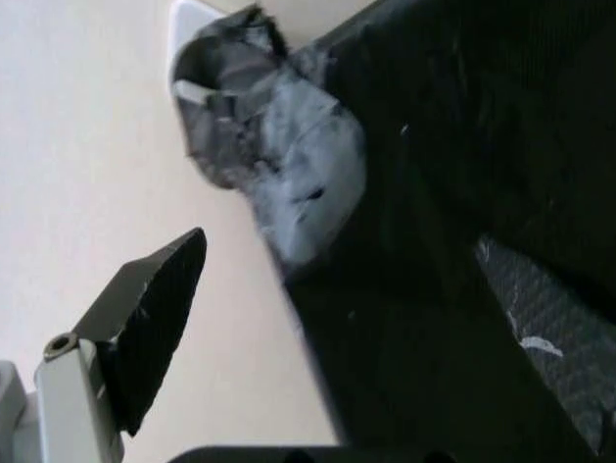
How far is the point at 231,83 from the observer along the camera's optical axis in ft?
0.51

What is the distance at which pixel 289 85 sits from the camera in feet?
0.45

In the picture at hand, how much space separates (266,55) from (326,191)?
5.7 centimetres

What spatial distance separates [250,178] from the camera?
0.16 metres

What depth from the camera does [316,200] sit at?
0.14 m

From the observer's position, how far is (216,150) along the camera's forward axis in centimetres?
16.5

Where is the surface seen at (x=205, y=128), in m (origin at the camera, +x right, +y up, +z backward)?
(-0.053, 0.040, -0.165)

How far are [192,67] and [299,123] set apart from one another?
2.63 inches

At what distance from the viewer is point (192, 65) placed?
0.16m

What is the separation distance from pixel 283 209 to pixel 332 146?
1.22 inches

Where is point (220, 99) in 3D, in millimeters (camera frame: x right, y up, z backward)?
(-43, 48, -156)

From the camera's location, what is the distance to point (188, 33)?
0.19 m

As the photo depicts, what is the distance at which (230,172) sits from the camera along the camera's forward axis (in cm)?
16.4

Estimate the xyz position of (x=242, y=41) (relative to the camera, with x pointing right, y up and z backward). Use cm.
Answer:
(-3.1, 6.7, -15.1)

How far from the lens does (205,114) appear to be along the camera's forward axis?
162 mm
